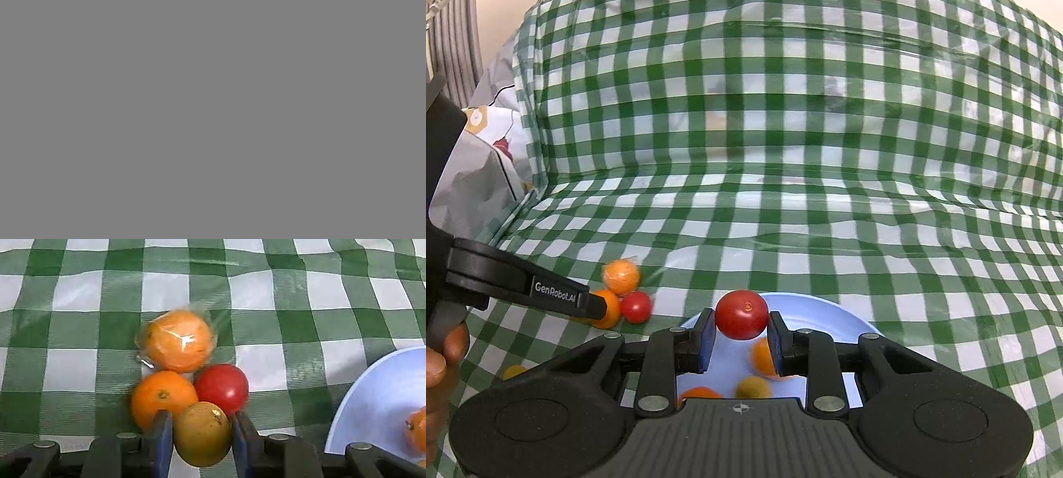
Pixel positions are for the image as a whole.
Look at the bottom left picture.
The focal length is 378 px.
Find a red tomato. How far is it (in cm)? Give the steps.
Pixel: (222, 388)
Endpoints: (199, 374), (247, 399)
Size in pixels = sqrt((247 - 199)^2 + (399 - 374)^2) = 54 px
True size: about 3.2 cm
Depth = focal length * true size / size in pixels = 378 * 3.2 / 54 = 22.4 cm
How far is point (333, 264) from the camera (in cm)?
29.0
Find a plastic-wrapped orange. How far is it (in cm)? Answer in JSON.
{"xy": [180, 341], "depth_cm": 21.3}
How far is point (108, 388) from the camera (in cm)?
22.3
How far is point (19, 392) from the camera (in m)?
0.209
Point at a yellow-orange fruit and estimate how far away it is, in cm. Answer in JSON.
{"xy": [203, 434], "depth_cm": 13.3}
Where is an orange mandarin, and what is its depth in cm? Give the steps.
Pixel: (161, 398)
Endpoints: (130, 412), (190, 381)
Size in pixels = sqrt((190 - 130)^2 + (412 - 381)^2) = 68 px
True size: about 3.7 cm
Depth = focal length * true size / size in pixels = 378 * 3.7 / 68 = 20.6 cm
